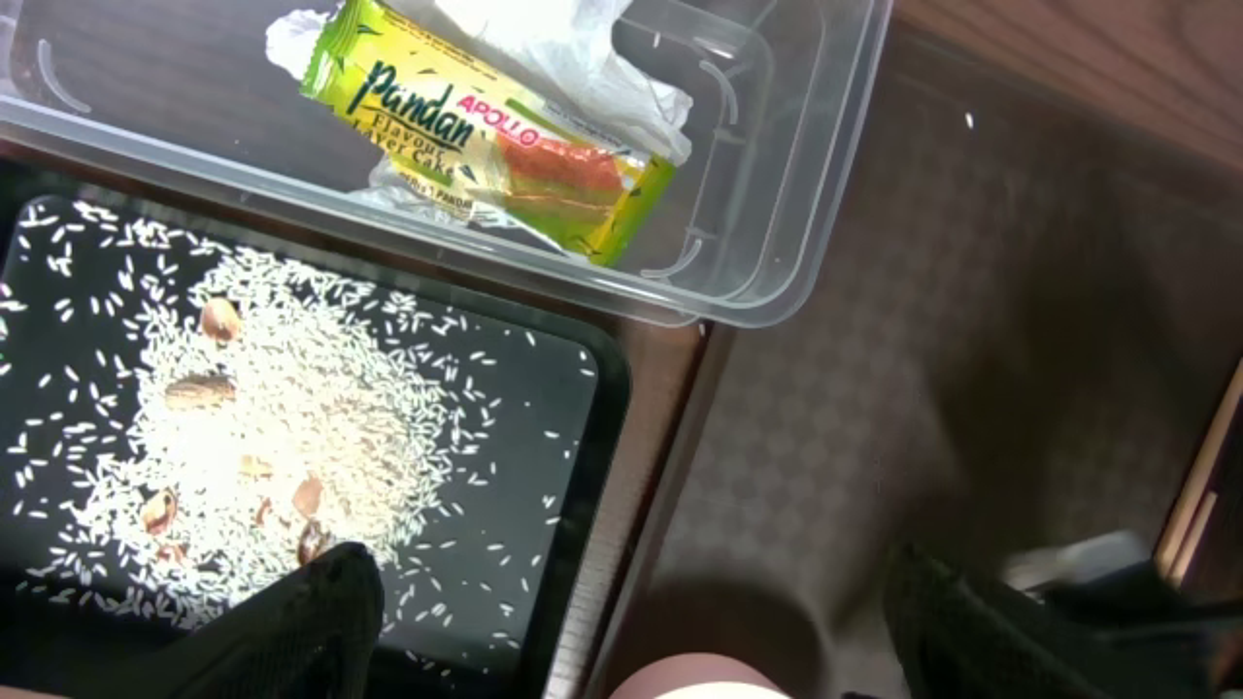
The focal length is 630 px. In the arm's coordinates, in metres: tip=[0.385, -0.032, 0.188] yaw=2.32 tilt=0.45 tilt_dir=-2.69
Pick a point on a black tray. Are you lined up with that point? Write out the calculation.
Black tray: at (63, 639)
Going straight down, the gripper lands at: (563, 413)
Offset right in the picture ≈ -0.212 m
Offset up in the picture ≈ -0.096 m
Picture right, in the arm's axes = (cos(yaw), sin(yaw)) = (cos(2.32), sin(2.32)) = (-0.681, 0.732)
Picture up, in the arm's axes = (-sin(yaw), cos(yaw)) = (-0.732, -0.681)
Move = offset right × picture right + offset up × picture up = -0.212 × (-0.681, 0.732) + (-0.096) × (-0.732, -0.681) = (0.215, -0.090) m
Goal = tip + move = (0.385, -0.032) + (0.215, -0.090) = (0.600, -0.122) m
Distance to move = √(0.215² + (-0.090)²) = 0.233 m
Lined up (within 0.02 m)? 0.233 ≥ 0.02, so no
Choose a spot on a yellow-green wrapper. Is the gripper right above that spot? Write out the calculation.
Yellow-green wrapper: at (480, 142)
Going straight down, the gripper lands at: (563, 413)
Offset right in the picture ≈ -0.035 m
Offset up in the picture ≈ 0.111 m
Picture right, in the arm's axes = (cos(yaw), sin(yaw)) = (cos(2.32), sin(2.32)) = (-0.681, 0.732)
Picture up, in the arm's axes = (-sin(yaw), cos(yaw)) = (-0.732, -0.681)
Move = offset right × picture right + offset up × picture up = -0.035 × (-0.681, 0.732) + 0.111 × (-0.732, -0.681) = (-0.057, -0.101) m
Goal = tip + move = (0.385, -0.032) + (-0.057, -0.101) = (0.328, -0.133) m
Distance to move = √((-0.057)² + (-0.101)²) = 0.116 m
Lined up (within 0.02 m)? 0.116 ≥ 0.02, so no
